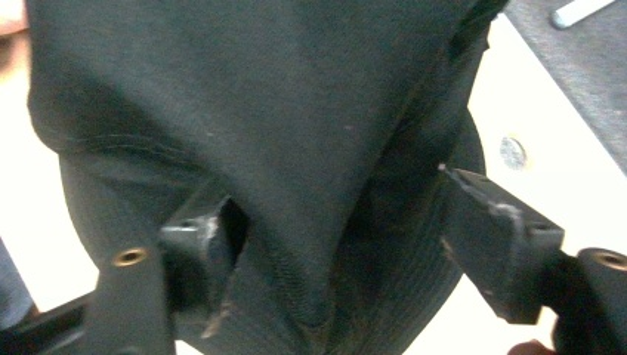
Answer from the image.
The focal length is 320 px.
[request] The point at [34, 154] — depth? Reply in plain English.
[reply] Measured from the camera, the point at [34, 154] is 333 mm away.
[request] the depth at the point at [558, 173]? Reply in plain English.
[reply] From the look of it, the point at [558, 173] is 382 mm from the camera.
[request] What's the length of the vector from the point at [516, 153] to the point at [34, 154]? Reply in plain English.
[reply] The point at [34, 154] lies at a distance from the point at [516, 153] of about 538 mm.
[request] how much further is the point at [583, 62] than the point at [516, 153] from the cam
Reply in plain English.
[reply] The point at [583, 62] is more remote from the camera than the point at [516, 153] by 737 mm.
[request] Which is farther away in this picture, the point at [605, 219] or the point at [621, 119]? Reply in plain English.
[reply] Comparing how far the point at [605, 219] and the point at [621, 119] are from the camera, the farther is the point at [621, 119].
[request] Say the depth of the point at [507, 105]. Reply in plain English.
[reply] The image puts the point at [507, 105] at a depth of 395 mm.
